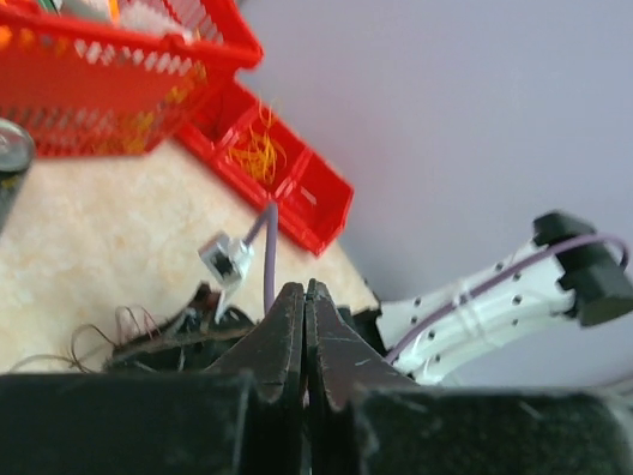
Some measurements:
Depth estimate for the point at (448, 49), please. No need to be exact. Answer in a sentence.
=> I'd estimate 80 cm.
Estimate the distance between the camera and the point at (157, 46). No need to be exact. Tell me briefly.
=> Roughly 45 cm.
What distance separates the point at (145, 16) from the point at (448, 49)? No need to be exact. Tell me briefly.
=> Around 49 cm.
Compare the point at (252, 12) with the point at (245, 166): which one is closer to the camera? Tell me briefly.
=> The point at (245, 166), it seems.
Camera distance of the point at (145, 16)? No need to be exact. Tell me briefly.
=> Estimated at 59 cm.
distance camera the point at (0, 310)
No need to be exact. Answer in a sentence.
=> The depth is 45 cm.
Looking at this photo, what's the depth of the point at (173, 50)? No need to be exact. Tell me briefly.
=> 47 cm from the camera.
